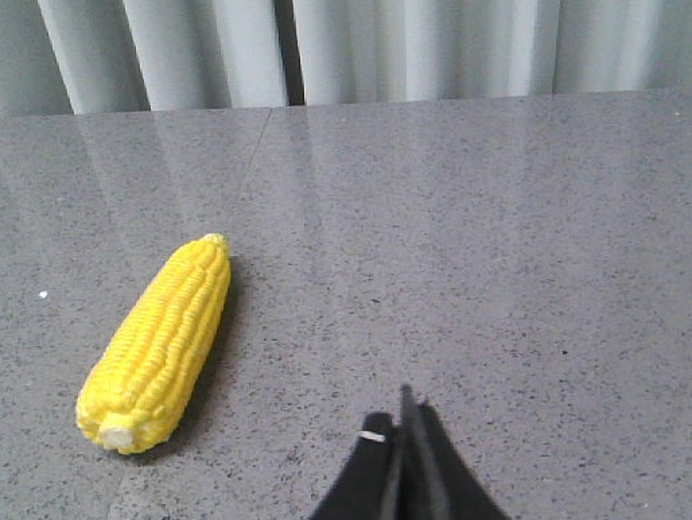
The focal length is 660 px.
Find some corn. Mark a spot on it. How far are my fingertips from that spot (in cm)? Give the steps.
Where the fingertips would meet: at (408, 461), depth ≈ 11.7 cm
Corn: at (133, 396), depth ≈ 31.6 cm
Forward = object depth − fingertip depth = 31.6 − 11.7 = 19.9 cm
Right of the fingertips ≈ -12.5 cm
Down from the fingertips ≈ 2.4 cm
Straight-line distance = √(forward² + right² + down²) = √(19.9² + (-12.5)² + 2.4²) = 23.6 cm
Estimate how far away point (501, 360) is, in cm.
38.6
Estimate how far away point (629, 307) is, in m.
0.421
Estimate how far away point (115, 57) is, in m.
0.725
